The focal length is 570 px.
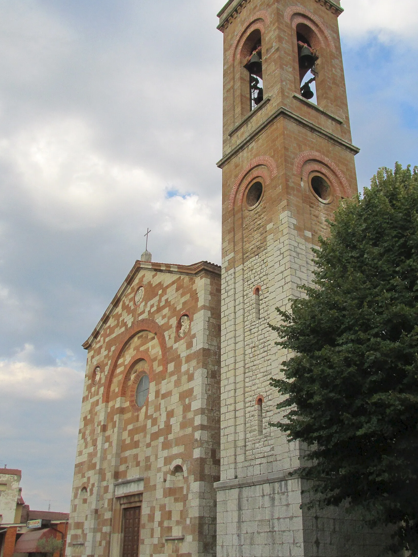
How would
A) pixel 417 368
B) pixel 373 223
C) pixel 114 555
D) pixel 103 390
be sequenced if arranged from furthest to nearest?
pixel 103 390 > pixel 114 555 > pixel 373 223 > pixel 417 368

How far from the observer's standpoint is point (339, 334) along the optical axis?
1166 cm

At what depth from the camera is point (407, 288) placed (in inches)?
452

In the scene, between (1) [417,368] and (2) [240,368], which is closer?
(1) [417,368]

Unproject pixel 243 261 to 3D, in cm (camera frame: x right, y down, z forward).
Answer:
(109, -54, 1800)

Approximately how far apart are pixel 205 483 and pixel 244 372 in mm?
3502

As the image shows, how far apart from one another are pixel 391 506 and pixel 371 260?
16.1ft

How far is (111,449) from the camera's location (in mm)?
21870

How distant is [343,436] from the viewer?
34.9 ft

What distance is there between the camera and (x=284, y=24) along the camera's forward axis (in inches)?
827

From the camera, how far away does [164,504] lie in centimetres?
1753

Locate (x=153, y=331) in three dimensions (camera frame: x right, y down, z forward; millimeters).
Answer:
(-2084, 1985, 21376)

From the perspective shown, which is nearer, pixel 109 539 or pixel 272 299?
pixel 272 299

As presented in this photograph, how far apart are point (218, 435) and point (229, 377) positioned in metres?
2.07

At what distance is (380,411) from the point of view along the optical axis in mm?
10340

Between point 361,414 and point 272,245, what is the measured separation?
23.4ft

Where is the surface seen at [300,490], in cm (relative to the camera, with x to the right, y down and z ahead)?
(212, 493, 1314)

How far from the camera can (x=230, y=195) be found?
1964 centimetres

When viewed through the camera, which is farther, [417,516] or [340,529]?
[340,529]

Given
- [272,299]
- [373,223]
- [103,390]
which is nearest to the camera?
[373,223]

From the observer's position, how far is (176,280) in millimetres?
20803

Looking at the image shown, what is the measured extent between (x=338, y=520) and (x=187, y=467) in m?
5.19

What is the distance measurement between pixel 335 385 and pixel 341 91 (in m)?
14.3
